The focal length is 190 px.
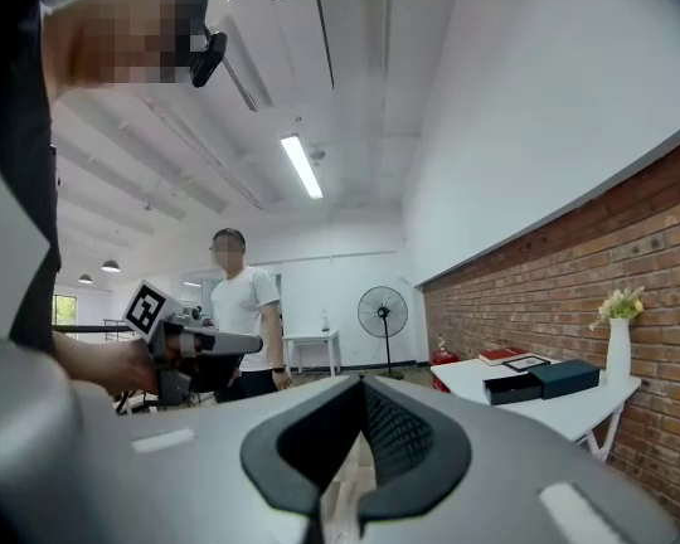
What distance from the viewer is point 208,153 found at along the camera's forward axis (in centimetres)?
229.0

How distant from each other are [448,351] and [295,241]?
11.025 ft

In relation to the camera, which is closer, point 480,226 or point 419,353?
point 480,226

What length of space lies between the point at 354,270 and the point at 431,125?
101.10 inches

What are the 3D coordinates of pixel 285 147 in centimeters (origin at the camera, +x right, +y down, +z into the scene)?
(-63.3, -137.6, 192.3)

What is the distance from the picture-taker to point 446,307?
208.5cm

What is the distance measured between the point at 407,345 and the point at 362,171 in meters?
3.08

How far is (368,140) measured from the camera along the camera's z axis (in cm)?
217.4

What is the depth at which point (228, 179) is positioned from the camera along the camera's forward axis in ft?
9.58

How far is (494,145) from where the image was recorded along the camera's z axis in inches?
30.12

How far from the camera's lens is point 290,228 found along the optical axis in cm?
397.6

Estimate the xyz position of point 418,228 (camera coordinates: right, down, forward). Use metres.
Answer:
(1.117, -0.639, 2.556)

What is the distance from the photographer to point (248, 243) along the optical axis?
4.14 meters

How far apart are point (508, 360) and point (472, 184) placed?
1157mm

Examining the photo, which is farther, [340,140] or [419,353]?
[419,353]

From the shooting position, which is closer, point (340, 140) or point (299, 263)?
point (340, 140)

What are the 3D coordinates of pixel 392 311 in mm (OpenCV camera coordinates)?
(848, 648, 2971)

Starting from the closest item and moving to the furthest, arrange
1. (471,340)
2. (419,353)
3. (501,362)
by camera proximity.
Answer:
(501,362) → (471,340) → (419,353)

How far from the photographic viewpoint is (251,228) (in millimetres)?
4194

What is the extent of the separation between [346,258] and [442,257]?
2.05 m

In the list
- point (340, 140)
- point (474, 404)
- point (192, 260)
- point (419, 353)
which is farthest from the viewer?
point (192, 260)

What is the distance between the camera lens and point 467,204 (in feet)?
3.90

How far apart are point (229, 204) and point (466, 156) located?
4.59m
